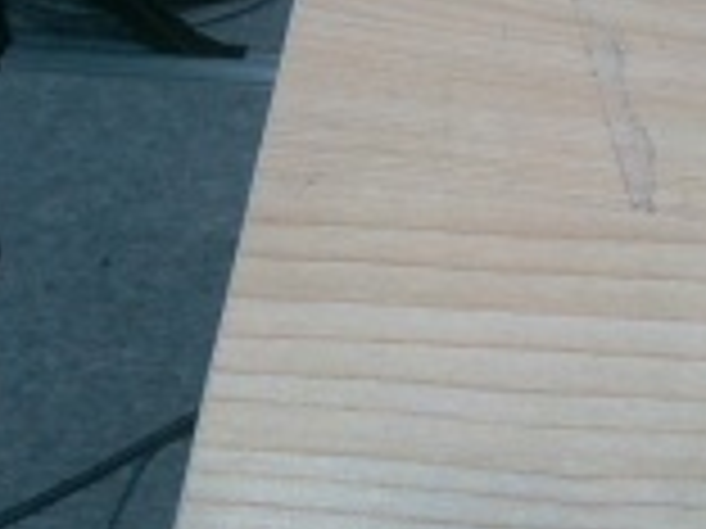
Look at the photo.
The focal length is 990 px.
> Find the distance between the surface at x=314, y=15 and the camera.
34 cm
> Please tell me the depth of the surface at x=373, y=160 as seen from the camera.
29 cm
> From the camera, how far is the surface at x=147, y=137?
139 cm
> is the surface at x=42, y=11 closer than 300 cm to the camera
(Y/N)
Y
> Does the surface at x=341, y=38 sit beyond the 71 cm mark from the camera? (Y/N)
N
